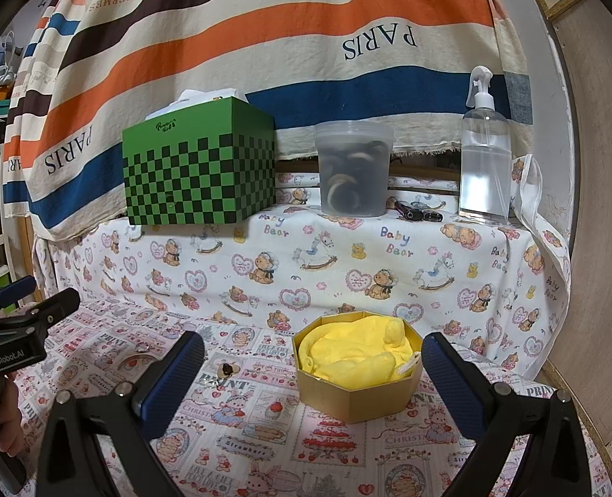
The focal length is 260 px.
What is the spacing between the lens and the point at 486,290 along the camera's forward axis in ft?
0.804

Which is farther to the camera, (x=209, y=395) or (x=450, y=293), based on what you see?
(x=450, y=293)

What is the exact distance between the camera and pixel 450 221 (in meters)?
0.256

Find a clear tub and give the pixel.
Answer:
[353,169]

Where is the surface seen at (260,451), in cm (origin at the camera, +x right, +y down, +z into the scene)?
(-3.5, 14.9, 14.4)

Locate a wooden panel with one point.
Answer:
(601, 228)

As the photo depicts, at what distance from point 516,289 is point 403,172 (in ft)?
0.756

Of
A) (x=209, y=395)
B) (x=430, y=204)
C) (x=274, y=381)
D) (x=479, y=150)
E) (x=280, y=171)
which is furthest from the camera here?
(x=280, y=171)

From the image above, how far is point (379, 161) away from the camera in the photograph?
25.7 centimetres

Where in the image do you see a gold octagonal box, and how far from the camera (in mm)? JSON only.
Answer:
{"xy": [358, 389], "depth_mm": 162}

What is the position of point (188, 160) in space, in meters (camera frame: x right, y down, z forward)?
(-0.127, -0.095, 0.244)

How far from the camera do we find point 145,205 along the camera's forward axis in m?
0.273

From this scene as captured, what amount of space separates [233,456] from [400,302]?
230mm

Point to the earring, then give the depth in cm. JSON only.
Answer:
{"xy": [228, 369], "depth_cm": 23.6}

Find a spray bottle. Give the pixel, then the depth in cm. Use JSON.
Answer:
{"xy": [486, 152], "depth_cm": 24.2}

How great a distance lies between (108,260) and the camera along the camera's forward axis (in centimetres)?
34.5

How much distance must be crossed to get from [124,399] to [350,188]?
261mm

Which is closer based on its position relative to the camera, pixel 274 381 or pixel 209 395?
pixel 209 395

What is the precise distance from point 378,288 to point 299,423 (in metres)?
0.164

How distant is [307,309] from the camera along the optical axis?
294mm

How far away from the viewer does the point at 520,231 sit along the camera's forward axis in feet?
0.714

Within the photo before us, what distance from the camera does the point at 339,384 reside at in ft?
0.574
